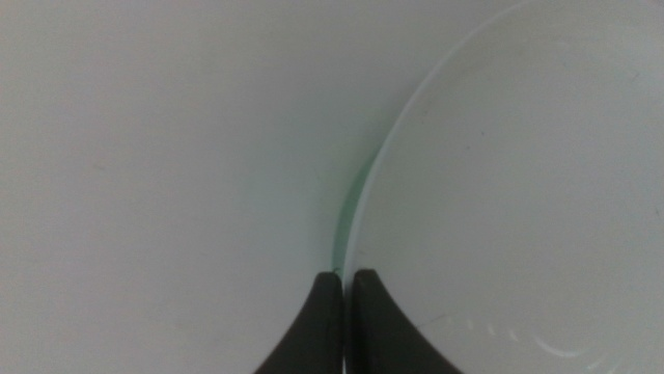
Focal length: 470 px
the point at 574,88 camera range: 5.1 inches
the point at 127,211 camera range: 9.6 inches
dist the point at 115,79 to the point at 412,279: 7.7 inches
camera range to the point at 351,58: 11.0 inches
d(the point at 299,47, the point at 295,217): 3.9 inches
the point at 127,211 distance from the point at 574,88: 8.3 inches
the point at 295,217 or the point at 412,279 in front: the point at 412,279
